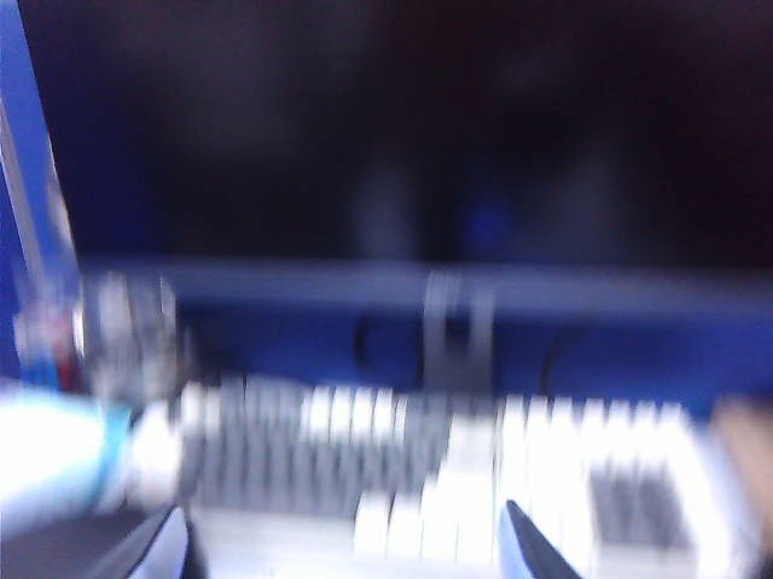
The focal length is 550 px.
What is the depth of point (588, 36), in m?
0.323
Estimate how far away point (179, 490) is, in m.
0.415
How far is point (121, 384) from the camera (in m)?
0.535
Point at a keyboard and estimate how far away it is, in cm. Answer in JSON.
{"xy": [323, 481], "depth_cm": 40.8}
